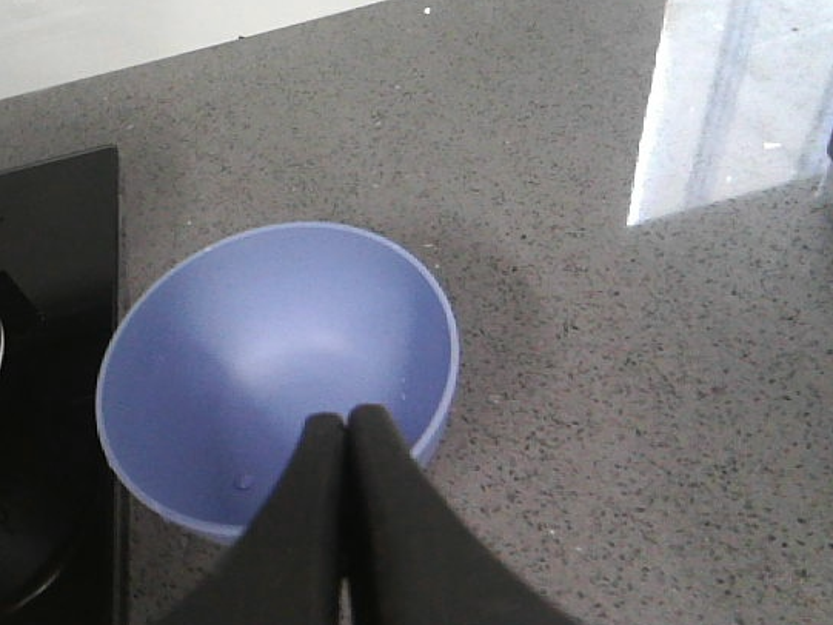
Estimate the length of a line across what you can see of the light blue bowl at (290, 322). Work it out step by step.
True size ≈ 14.8 cm
Opposite edges: (101, 440), (446, 303)
Apparent size = √((446 − 101)² + (440 − 303)²) = 371 px
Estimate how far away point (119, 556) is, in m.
0.34
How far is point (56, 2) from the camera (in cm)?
56.2
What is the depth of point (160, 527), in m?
0.35
